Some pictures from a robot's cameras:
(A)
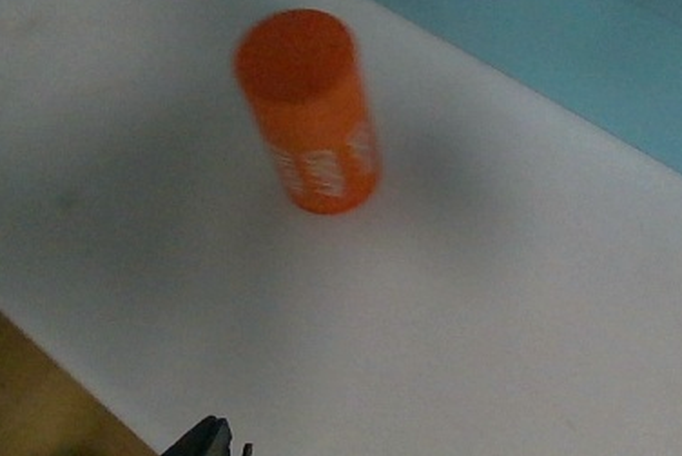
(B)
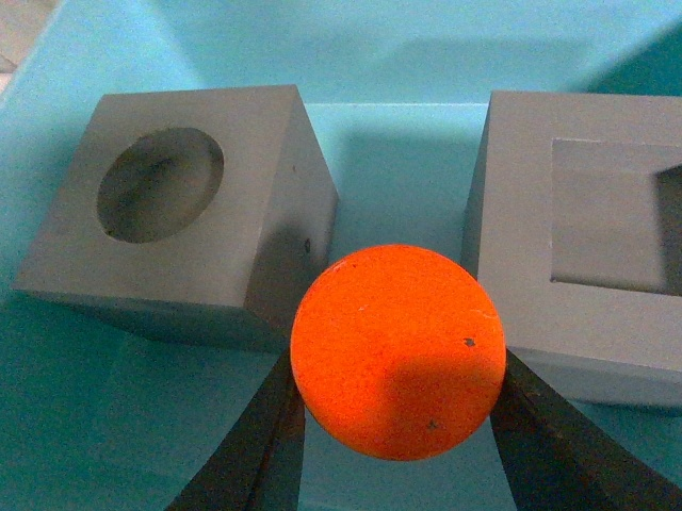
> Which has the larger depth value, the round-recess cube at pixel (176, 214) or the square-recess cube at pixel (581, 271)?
The round-recess cube.
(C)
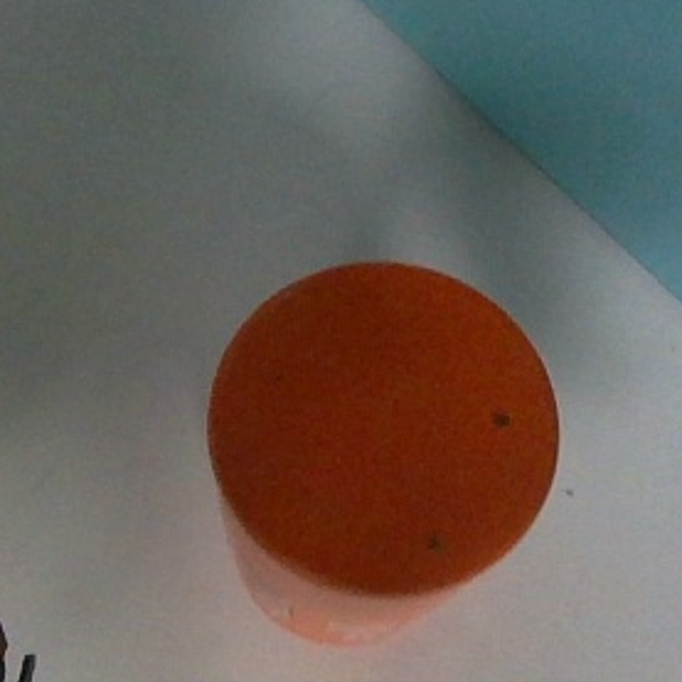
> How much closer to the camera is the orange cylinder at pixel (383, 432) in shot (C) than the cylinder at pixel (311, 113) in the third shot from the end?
5 inches.
